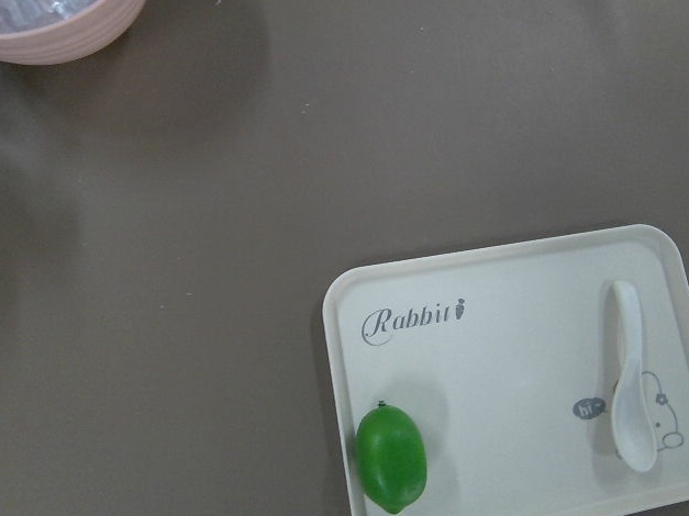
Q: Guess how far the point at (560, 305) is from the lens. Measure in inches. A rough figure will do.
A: The point at (560, 305) has a depth from the camera of 17in.
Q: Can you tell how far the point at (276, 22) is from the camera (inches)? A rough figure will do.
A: In this image, the depth of the point at (276, 22) is roughly 18in.
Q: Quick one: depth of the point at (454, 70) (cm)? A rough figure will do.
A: The depth of the point at (454, 70) is 45cm.
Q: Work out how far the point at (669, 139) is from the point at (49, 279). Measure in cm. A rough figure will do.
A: The real-world distance between the point at (669, 139) and the point at (49, 279) is approximately 54cm.
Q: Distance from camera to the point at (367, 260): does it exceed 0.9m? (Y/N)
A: N.
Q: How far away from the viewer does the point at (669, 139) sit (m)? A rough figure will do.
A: Measured from the camera, the point at (669, 139) is 0.46m away.
